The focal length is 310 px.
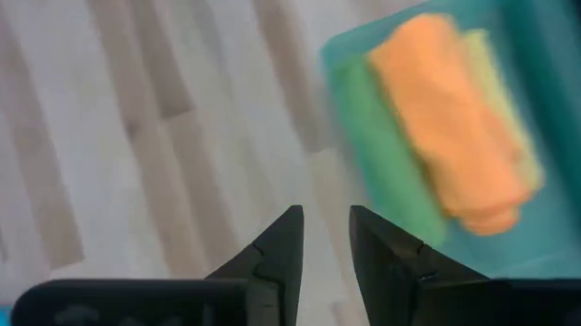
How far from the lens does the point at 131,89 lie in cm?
35.6

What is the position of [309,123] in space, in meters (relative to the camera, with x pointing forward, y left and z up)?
(0.326, -0.020, 0.042)

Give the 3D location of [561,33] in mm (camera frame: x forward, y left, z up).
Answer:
(241, -216, 103)

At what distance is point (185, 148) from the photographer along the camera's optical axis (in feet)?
1.12

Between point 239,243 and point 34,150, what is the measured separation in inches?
10.72

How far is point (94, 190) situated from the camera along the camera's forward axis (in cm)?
35.4

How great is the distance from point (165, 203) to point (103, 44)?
0.671 feet

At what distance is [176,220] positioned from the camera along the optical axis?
1.109 feet

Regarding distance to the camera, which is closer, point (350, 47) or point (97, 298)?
point (97, 298)

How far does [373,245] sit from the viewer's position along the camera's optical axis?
0.08 meters

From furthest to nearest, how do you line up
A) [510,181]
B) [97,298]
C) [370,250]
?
1. [510,181]
2. [370,250]
3. [97,298]

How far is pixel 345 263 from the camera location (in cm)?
31.2

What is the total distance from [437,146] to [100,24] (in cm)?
39.5

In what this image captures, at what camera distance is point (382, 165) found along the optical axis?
259 millimetres

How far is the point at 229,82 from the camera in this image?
0.34 m

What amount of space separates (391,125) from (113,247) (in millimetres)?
321

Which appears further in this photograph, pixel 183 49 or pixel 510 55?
pixel 183 49

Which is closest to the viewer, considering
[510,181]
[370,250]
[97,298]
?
[97,298]

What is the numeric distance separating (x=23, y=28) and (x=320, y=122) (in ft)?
1.26

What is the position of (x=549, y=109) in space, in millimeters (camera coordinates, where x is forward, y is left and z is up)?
(269, -230, 48)

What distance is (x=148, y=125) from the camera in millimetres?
350

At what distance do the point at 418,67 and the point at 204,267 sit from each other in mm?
282

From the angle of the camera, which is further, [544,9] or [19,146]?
[19,146]
